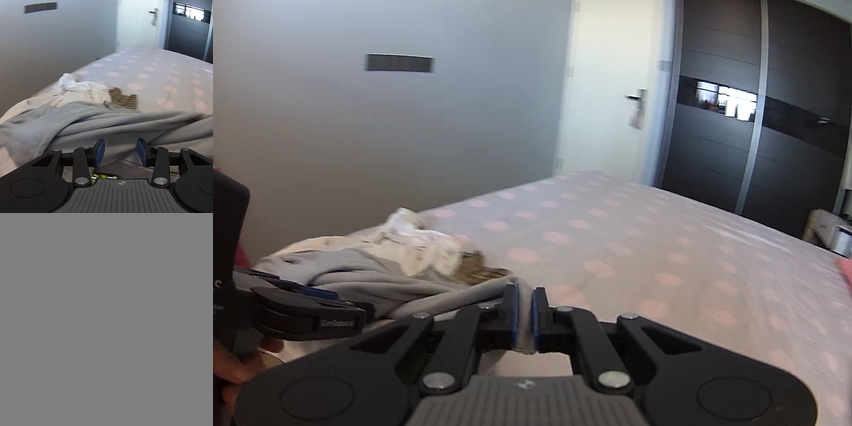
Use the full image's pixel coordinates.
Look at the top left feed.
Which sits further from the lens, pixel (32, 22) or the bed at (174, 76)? Pixel (32, 22).
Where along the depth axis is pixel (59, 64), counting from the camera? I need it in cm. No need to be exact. About 160 centimeters.
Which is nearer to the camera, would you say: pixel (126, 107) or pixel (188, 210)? Pixel (188, 210).
